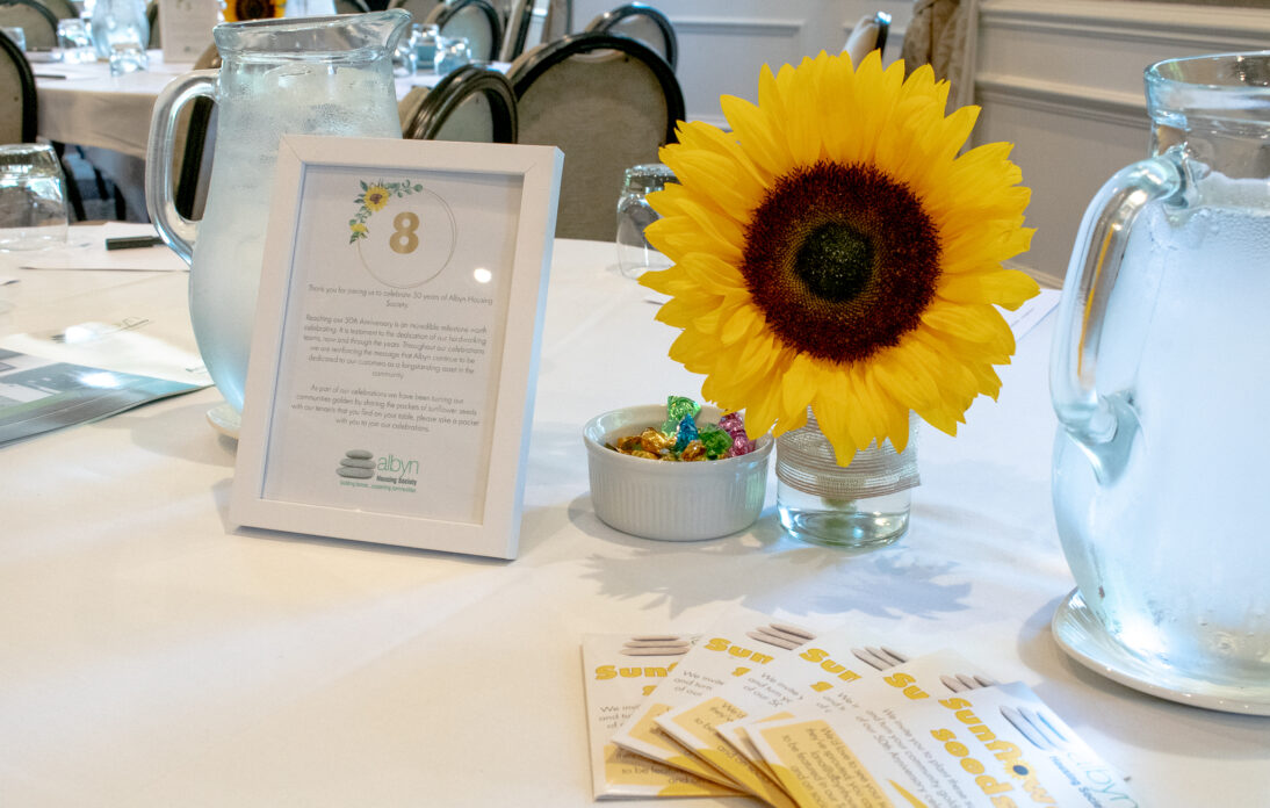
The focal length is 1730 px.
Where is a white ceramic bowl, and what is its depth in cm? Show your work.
Position in the image: (671, 483)
Endpoints: (586, 460), (762, 506)
Apparent size = √((762 - 586)² + (506 - 460)²) = 182 px
True size ≈ 9.0 cm
Distance = focal length · true size / apparent size = 1730 · 9.0 / 182 = 85.5 cm
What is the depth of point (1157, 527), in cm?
69.5
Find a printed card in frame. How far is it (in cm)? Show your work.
Position in the image: (397, 341)
Endpoints: (363, 540), (432, 144)
Apparent size = √((432 - 363)² + (540 - 144)²) = 402 px
True size ≈ 20.0 cm
Distance = focal length · true size / apparent size = 1730 · 20.0 / 402 = 86.1 cm
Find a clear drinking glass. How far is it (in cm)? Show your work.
Position in the image: (843, 489)
Endpoints: (776, 481), (910, 496)
Apparent size = √((910 - 776)² + (496 - 481)²) = 135 px
True size ≈ 6.7 cm
Distance = focal length · true size / apparent size = 1730 · 6.7 / 135 = 85.9 cm
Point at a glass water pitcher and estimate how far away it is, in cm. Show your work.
Position in the image: (245, 153)
Endpoints: (203, 360), (325, 16)
Apparent size = √((325 - 203)² + (360 - 16)²) = 365 px
True size ≈ 19.3 cm
Distance = focal length · true size / apparent size = 1730 · 19.3 / 365 = 91.5 cm
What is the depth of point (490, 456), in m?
0.838
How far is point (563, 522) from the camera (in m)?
0.888
